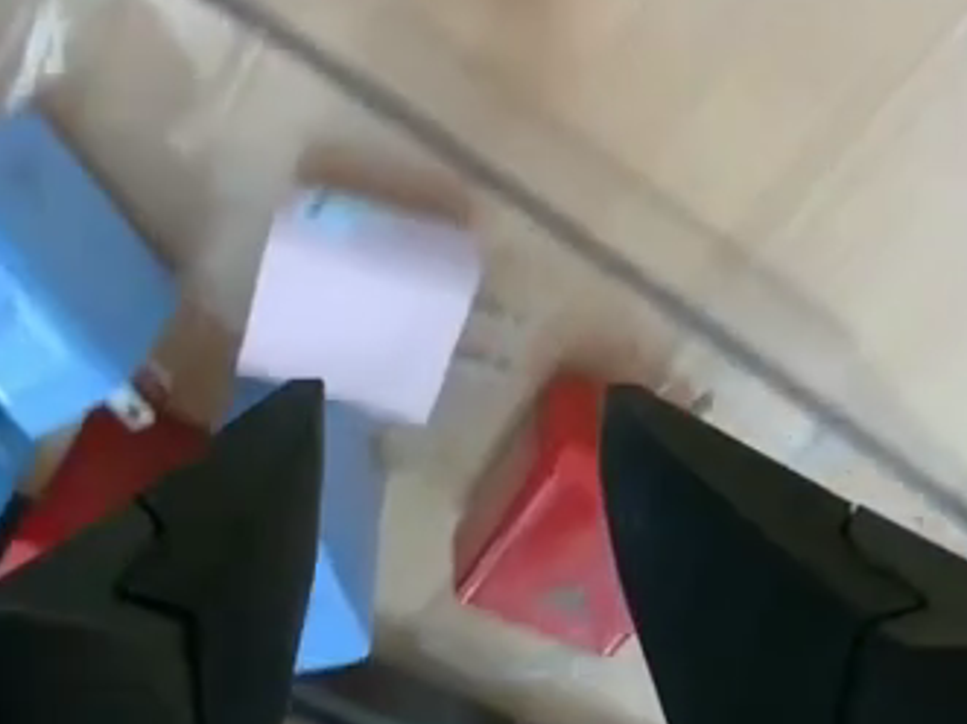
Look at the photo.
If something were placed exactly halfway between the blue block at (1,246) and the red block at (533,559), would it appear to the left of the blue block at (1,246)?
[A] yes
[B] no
B

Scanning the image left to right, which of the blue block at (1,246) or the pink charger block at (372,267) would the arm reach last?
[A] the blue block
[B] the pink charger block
B

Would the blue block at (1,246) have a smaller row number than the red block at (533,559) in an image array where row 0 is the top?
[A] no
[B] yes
B

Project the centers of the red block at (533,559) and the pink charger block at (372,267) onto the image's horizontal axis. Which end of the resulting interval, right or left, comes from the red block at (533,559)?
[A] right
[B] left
A

